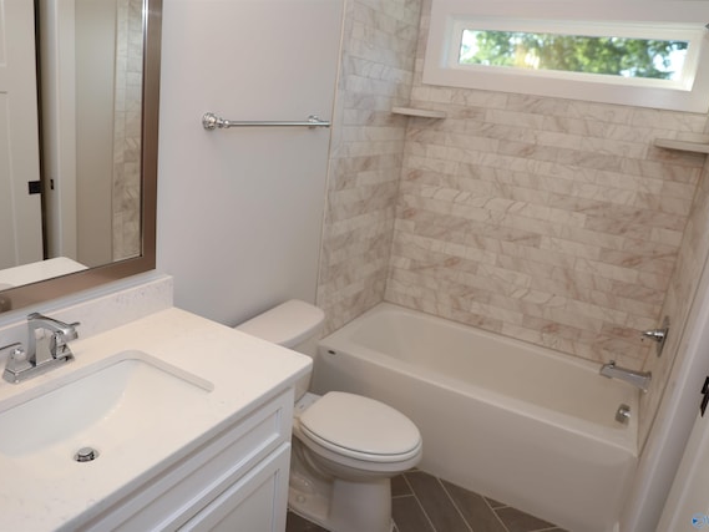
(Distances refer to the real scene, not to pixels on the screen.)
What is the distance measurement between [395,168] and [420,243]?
43 cm

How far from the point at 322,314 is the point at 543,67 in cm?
158

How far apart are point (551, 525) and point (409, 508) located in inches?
22.3

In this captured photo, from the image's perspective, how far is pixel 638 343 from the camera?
2.64m

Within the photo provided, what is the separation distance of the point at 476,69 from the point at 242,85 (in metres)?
1.41

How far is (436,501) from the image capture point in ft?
7.51

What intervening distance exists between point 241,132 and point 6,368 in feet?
3.21

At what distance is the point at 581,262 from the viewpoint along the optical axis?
2.67 meters

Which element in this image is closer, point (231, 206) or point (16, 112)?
point (16, 112)

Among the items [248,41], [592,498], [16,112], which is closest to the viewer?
[16,112]

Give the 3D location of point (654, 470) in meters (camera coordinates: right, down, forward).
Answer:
(0.91, 0.62, 1.71)

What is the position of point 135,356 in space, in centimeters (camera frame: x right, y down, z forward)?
(-55, 23, 139)

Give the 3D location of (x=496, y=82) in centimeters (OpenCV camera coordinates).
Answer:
(67, -87, 265)

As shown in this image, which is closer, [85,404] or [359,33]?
[85,404]

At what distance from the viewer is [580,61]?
2.58m

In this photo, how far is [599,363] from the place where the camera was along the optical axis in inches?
107

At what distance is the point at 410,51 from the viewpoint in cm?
275

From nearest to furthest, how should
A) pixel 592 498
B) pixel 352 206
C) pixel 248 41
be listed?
1. pixel 248 41
2. pixel 592 498
3. pixel 352 206

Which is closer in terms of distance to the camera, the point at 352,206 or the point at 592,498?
the point at 592,498

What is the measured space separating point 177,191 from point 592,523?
196 cm

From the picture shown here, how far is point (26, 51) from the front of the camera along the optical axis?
118 cm

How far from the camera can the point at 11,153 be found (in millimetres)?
1195

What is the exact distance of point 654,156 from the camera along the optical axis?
2435 mm
